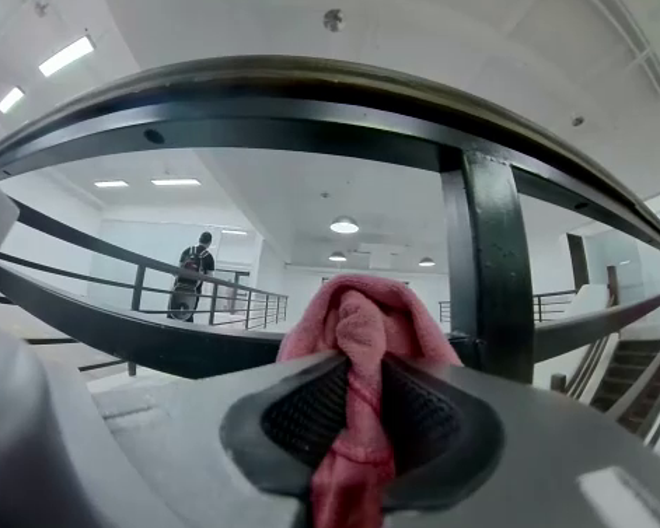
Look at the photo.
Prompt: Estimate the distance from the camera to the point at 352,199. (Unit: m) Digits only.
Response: 3.80

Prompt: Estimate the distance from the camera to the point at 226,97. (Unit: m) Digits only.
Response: 0.13

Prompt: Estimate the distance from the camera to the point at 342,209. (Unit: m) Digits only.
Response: 4.17

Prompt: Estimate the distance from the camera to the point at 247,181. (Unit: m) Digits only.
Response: 2.65

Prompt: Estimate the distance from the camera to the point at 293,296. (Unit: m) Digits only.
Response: 7.06

